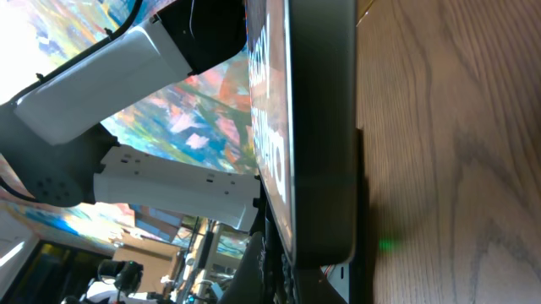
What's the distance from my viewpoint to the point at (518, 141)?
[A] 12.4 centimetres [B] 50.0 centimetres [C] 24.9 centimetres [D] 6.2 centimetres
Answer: [C]
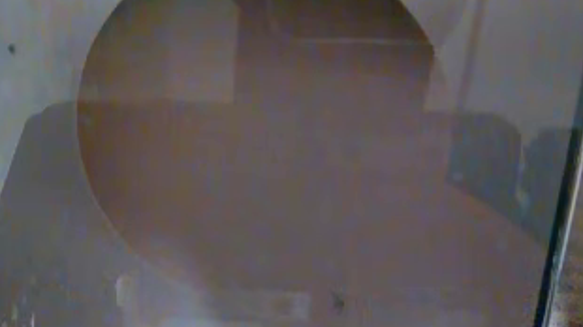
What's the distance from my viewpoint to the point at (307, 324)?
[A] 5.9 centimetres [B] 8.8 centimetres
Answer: [B]
